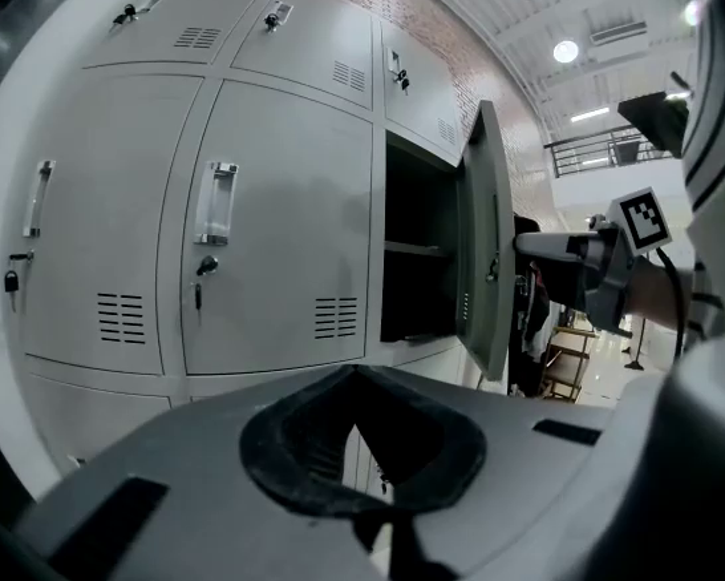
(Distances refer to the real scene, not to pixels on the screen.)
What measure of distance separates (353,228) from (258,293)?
0.551 ft

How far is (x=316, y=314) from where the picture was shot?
0.281 m

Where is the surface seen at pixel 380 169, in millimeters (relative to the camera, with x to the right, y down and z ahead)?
(33, -211, 314)

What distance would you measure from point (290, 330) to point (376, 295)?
0.484ft

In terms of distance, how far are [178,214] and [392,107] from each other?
42.9 centimetres

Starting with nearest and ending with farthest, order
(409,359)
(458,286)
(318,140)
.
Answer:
(318,140), (409,359), (458,286)

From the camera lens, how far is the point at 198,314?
199 millimetres

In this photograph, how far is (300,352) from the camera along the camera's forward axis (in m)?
0.273

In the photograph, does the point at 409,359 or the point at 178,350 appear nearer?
the point at 178,350

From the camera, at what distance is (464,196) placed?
42.7 cm

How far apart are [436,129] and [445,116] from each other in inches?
3.59

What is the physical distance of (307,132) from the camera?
0.240 metres

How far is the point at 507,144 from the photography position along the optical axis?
167.1 cm

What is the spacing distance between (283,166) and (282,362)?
0.887ft

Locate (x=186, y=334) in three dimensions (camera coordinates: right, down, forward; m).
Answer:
(-0.212, 0.058, 0.193)

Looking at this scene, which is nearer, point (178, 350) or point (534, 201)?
point (178, 350)

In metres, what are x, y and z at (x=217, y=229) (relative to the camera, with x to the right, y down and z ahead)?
(-0.175, -0.071, 0.200)

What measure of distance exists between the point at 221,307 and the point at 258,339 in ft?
0.206

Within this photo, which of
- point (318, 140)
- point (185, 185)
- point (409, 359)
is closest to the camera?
point (185, 185)

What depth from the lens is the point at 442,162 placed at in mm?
413

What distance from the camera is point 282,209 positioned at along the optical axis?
0.239m

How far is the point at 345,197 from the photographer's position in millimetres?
286

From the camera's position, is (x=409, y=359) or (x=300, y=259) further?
(x=409, y=359)
